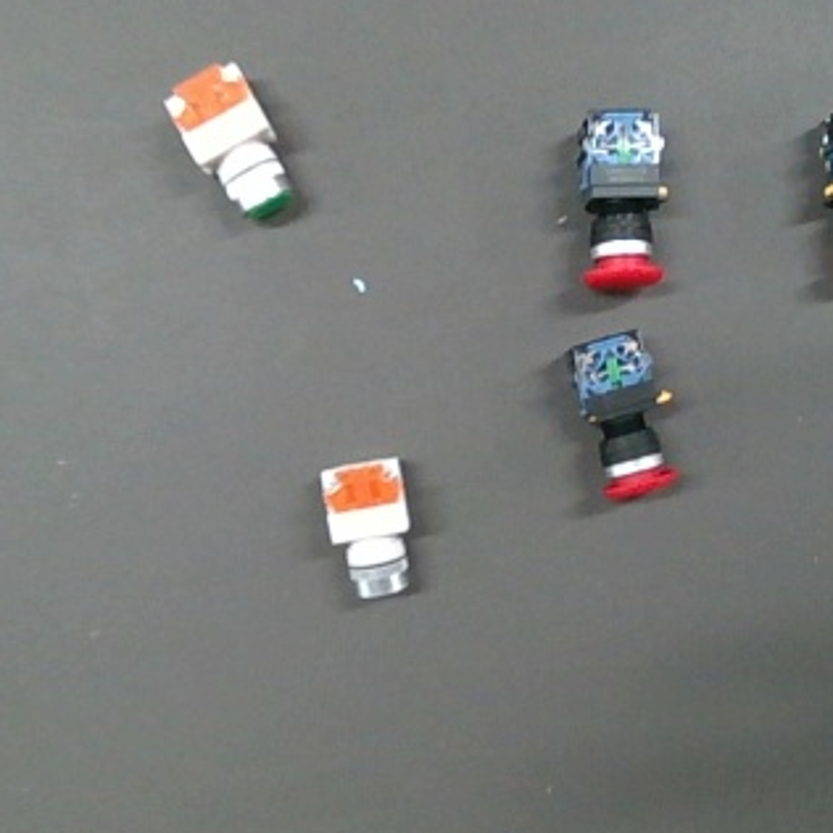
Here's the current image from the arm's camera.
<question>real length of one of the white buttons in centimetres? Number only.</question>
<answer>6.6</answer>
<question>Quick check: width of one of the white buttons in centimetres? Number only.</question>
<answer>3.7</answer>
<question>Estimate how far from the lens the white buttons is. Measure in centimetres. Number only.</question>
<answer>45.4</answer>
